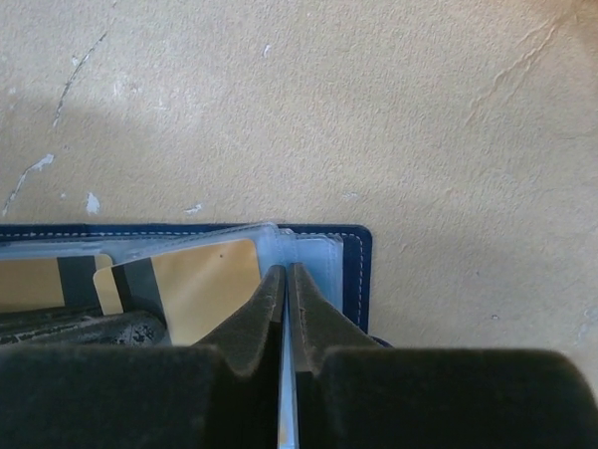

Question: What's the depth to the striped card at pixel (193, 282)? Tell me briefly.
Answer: It's roughly 150 mm from the lens.

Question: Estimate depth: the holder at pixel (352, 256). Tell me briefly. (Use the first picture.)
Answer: About 155 mm from the camera.

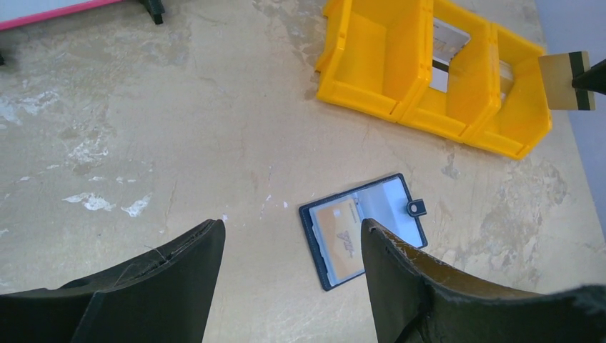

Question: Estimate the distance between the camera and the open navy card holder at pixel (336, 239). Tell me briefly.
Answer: About 370 mm.

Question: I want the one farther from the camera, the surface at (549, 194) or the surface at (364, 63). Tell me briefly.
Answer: The surface at (549, 194) is farther.

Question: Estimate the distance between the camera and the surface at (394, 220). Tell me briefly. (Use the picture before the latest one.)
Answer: The camera is 153 mm from the surface at (394, 220).

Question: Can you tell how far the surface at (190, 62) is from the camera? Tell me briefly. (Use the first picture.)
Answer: It's roughly 140 mm from the lens.

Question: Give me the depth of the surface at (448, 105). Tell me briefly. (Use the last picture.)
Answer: Depth: 486 mm.

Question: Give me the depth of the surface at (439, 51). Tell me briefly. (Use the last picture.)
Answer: Around 485 mm.

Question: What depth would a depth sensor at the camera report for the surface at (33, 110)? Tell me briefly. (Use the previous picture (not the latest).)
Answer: The depth is 145 mm.

